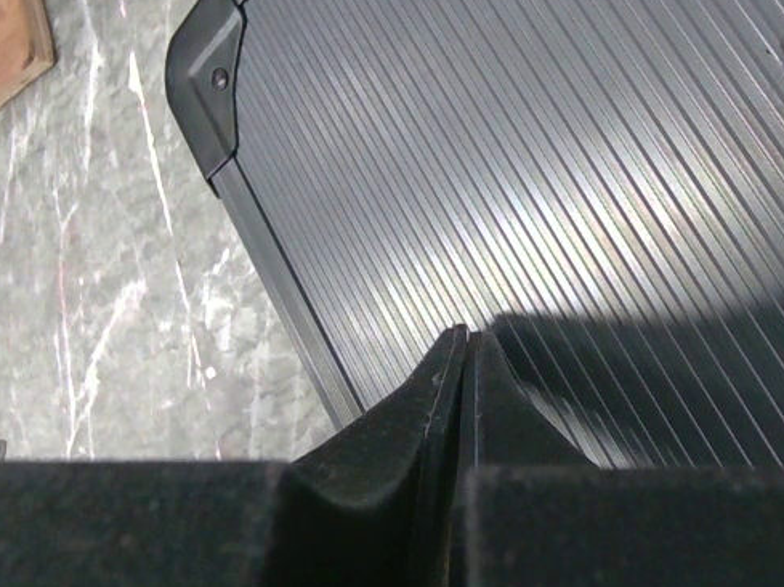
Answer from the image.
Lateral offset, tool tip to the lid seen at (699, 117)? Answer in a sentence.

Measured sideways from the fingers, the position of the lid seen at (699, 117) is 42 millimeters to the right.

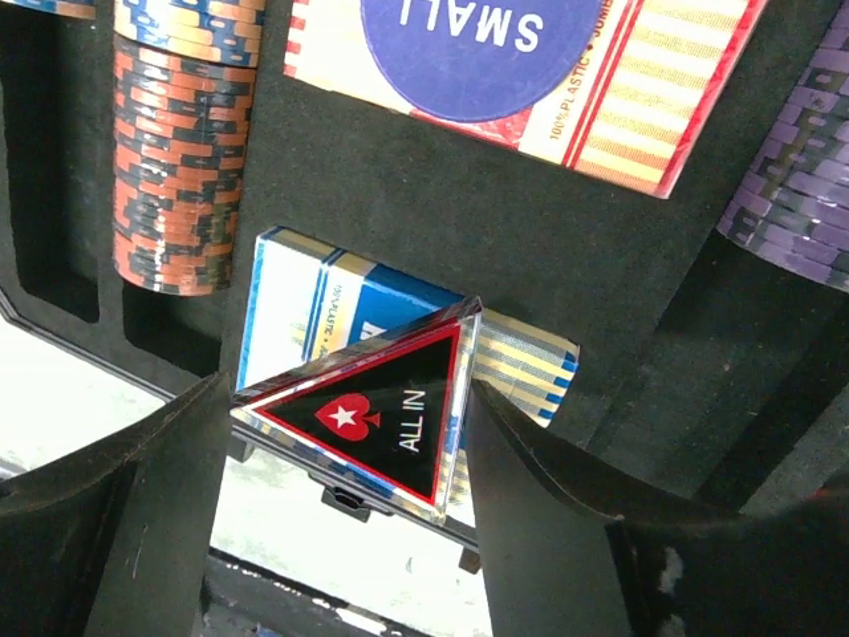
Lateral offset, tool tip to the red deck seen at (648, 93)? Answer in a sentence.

Measured sideways from the fingers, the position of the red deck seen at (648, 93) is 60 millimeters to the right.

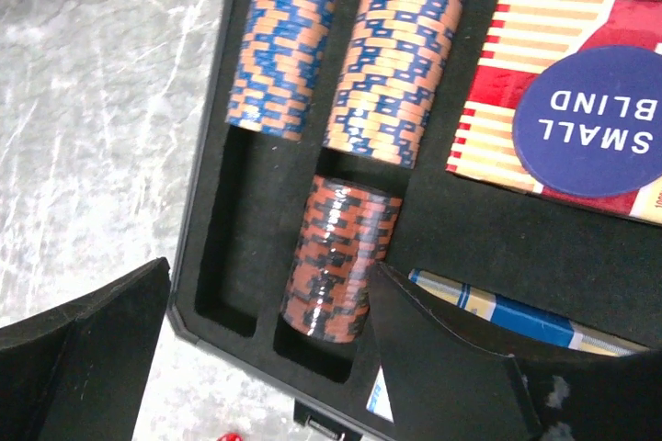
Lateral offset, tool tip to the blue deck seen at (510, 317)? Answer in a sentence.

Measured sideways from the fingers, the position of the blue deck seen at (510, 317) is 90 millimeters to the right.

